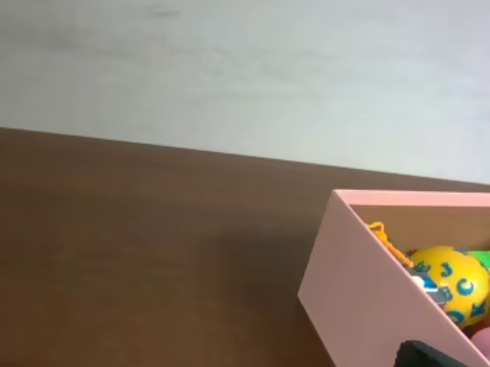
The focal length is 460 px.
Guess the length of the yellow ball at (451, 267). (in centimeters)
6 cm, roughly.
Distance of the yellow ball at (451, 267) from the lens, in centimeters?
Close to 33 cm.
